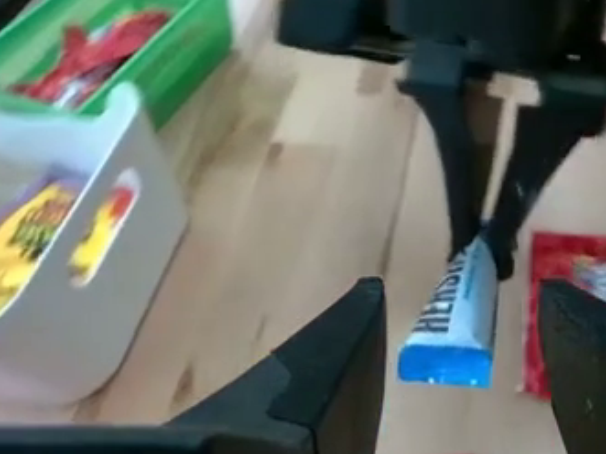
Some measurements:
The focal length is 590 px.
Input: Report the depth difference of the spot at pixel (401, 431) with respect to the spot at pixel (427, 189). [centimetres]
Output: -7.1cm
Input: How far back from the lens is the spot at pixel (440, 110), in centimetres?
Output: 20.8cm
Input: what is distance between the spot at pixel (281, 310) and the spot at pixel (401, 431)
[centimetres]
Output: 8.5cm
